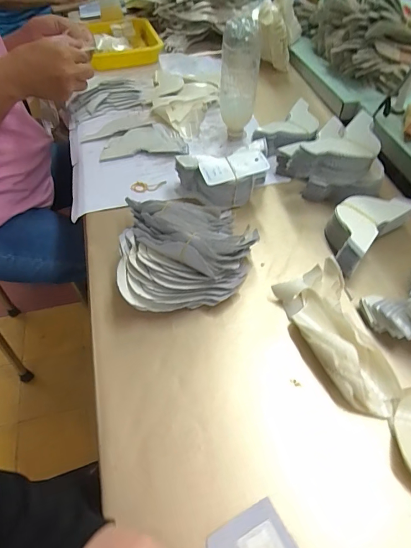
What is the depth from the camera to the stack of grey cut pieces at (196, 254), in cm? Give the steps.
Opposite edges: (119, 240), (258, 240)
Actual span across the view ~ 18.8 cm
Span in pixels = 258 - 119 = 139 px
Focal length ~ 370 px
Depth = focal length * actual span / span in pixels = 370 * 18.8 / 139 = 50.0 cm
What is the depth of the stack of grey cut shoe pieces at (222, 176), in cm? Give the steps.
Opposite edges: (179, 179), (270, 167)
Actual span across the view ~ 14.6 cm
Span in pixels = sqrt((270 - 179)**2 + (179 - 167)**2) = 92 px
Depth = focal length * actual span / span in pixels = 370 * 14.6 / 92 = 58.7 cm
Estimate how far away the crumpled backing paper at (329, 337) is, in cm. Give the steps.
Opposite edges: (306, 272), (382, 419)
Actual span across the view ~ 20.0 cm
Span in pixels = sqrt((382 - 306)**2 + (419 - 272)**2) = 165 px
Depth = focal length * actual span / span in pixels = 370 * 20.0 / 165 = 44.8 cm
